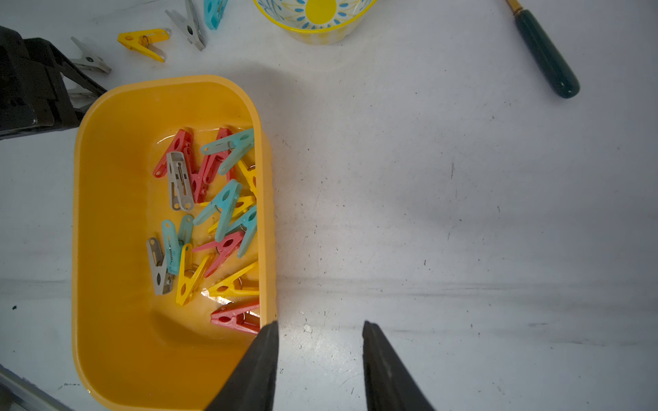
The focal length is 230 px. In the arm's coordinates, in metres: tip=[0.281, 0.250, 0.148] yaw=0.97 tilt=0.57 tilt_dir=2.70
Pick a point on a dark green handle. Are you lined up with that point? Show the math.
Dark green handle: at (546, 53)
Where the gripper would land: (337, 275)
Gap right in the picture ≈ 0.190 m
Gap up in the picture ≈ 0.190 m
Picture right, in the arm's axes = (cos(yaw), sin(yaw)) = (cos(0.97), sin(0.97)) = (0.565, 0.825)
Picture up, in the arm's axes = (-sin(yaw), cos(yaw)) = (-0.825, 0.565)
Move = gap right × picture right + gap up × picture up = 0.190 × (0.565, 0.825) + 0.190 × (-0.825, 0.565) = (-0.049, 0.264) m
New position = tip + move = (0.281, 0.250) + (-0.049, 0.264) = (0.232, 0.514) m
Distance to move = √((-0.049)² + 0.264²) = 0.269 m
Lined up (within 0.02 m)? 0.269 ≥ 0.02, so no
